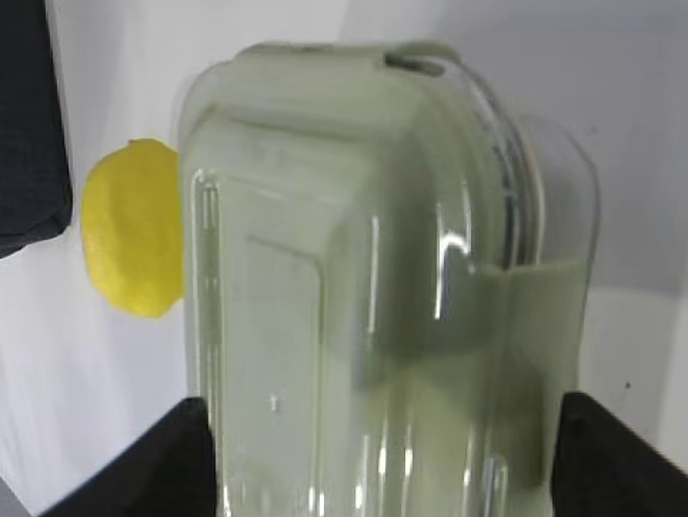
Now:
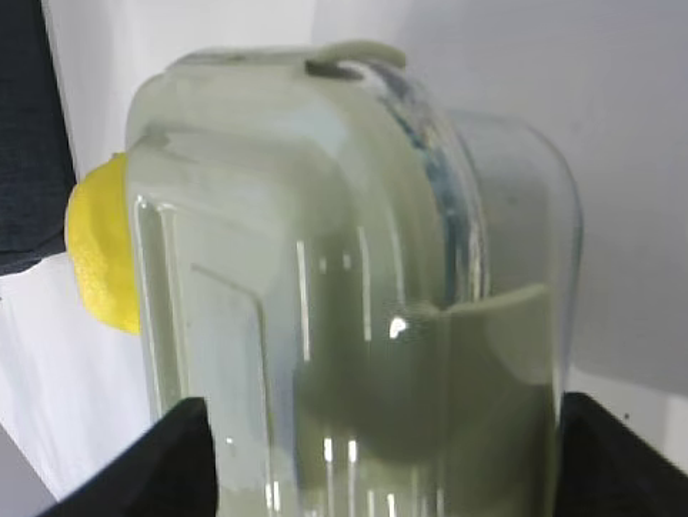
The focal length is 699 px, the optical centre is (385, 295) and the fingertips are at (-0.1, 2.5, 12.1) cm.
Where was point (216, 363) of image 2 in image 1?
[266, 324]
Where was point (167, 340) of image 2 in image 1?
[215, 306]
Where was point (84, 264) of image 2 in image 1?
[98, 243]
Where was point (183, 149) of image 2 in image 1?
[251, 129]
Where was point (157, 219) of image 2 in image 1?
[213, 193]
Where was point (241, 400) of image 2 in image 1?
[293, 357]
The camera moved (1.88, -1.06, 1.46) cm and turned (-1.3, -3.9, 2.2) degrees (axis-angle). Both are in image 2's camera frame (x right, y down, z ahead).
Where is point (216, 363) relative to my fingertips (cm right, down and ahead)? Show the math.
Match in image 1: (266, 324)
Lens distortion: small
With the camera's turn undone = (266, 324) rotated by (1.3, 3.9, -2.2) degrees = (315, 312)
Parallax in x = 315 − 216 = 99 px
Pixels from centre = 315 − 385 = -70 px
Depth = (focal length × move right − pixels from centre × move ahead) ÷ parallax = (699 × 1.88 − (-70) × 1.46) ÷ 99 = (1314.12 − (-102.2)) ÷ 99 = 1416.32 ÷ 99 = 14.3 cm
Right of the camera = (x − centre x) × depth ÷ focal length = (216 − 385) × 14.3 ÷ 699 = -3.5 cm
Down from the camera = (y − centre y) × depth ÷ focal length = (363 − 295) × 14.3 ÷ 699 = 1.4 cm
Offset = (right, down, depth) − fingertips = (-3.5, 1.4, 14.3) − (-0.1, 2.5, 12.1) = (-3.4, -1.1, 2.2) cm
Between the fingers? no
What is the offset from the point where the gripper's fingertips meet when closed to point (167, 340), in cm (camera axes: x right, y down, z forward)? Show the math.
Match in image 1: (215, 306)
Lens distortion: small
With the camera's turn undone = (215, 306) rotated by (1.3, 3.9, -2.2) degrees = (265, 296)
Parallax in x = 265 − 167 = 98 px
Pixels from centre = 265 − 385 = -120 px
Depth = (focal length × move right − pixels from centre × move ahead) ÷ parallax = (699 × 1.88 − (-120) × 1.46) ÷ 98 = (1314.12 − (-175.2)) ÷ 98 = 1489.32 ÷ 98 = 15.2 cm
Right of the camera = (x − centre x) × depth ÷ focal length = (167 − 385) × 15.2 ÷ 699 = -4.7 cm
Down from the camera = (y − centre y) × depth ÷ focal length = (340 − 295) × 15.2 ÷ 699 = 1.0 cm
Offset = (right, down, depth) − fingertips = (-4.7, 1.0, 15.2) − (-0.1, 2.5, 12.1) = (-4.6, -1.5, 3.1) cm
Between the fingers? no
